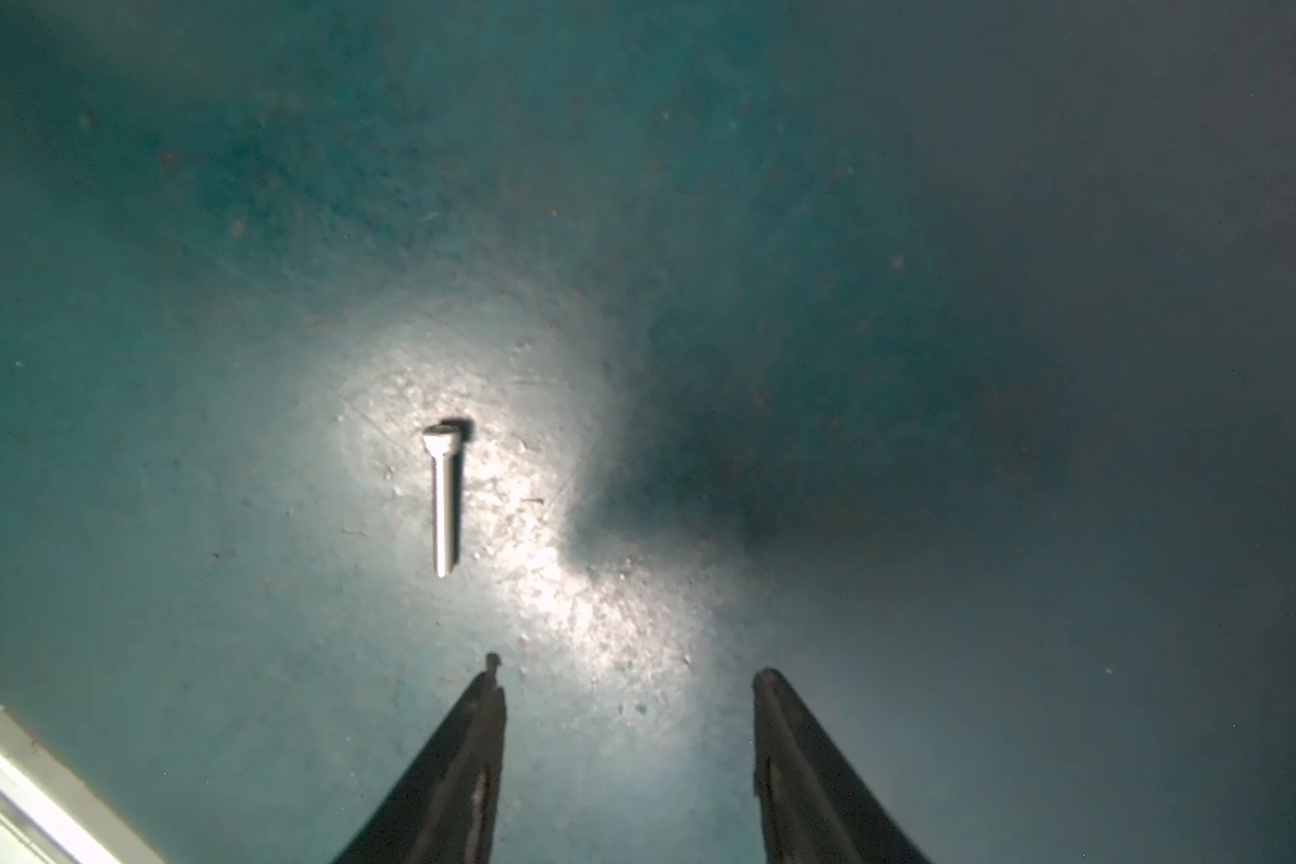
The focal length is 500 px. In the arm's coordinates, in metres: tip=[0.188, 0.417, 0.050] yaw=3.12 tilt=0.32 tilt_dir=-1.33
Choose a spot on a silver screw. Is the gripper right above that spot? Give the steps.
Silver screw: at (440, 436)
Where the gripper would land: (625, 603)
Error right in the image: about -0.043 m
Error up in the image: about 0.041 m
Image right, in the arm's axes = (cos(yaw), sin(yaw)) = (cos(3.12), sin(3.12)) = (-1.000, 0.022)
Image up, in the arm's axes = (-sin(yaw), cos(yaw)) = (-0.022, -1.000)
Move = error right * image right + error up * image up = -0.043 * (-1.000, 0.022) + 0.041 * (-0.022, -1.000) = (0.042, -0.042) m
Target = tip + move = (0.188, 0.417) + (0.042, -0.042) = (0.230, 0.375) m
Length of the move = sqrt(0.042^2 + (-0.042)^2) = 0.059 m
Lined up (within 0.02 m)? 0.059 >= 0.02, so no
